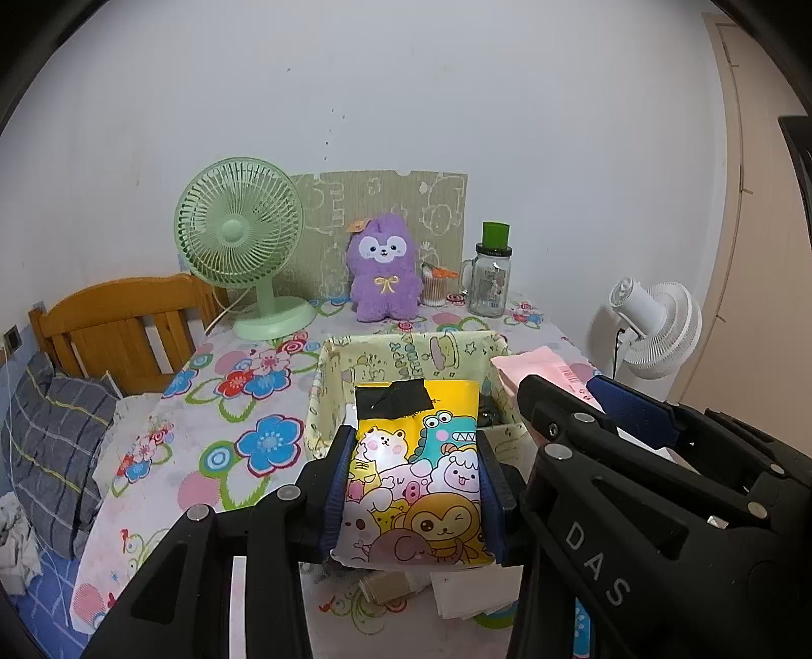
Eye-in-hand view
Told to pick the object farther left in the photo, which should the robot choose: the green lid or the green desk fan?
The green desk fan
Suppose the purple plush were placed in the yellow cartoon tissue pack's spot. Would it appear smaller in the camera image than it does now?
No
To bring the yellow cartoon tissue pack into the middle of the view after focusing on the green desk fan, should I tell the operator to pan left or right?
Right
If I tell someone to run a cable straight from the camera to one object, which needs more cable, the green desk fan or the yellow cartoon tissue pack?
The green desk fan
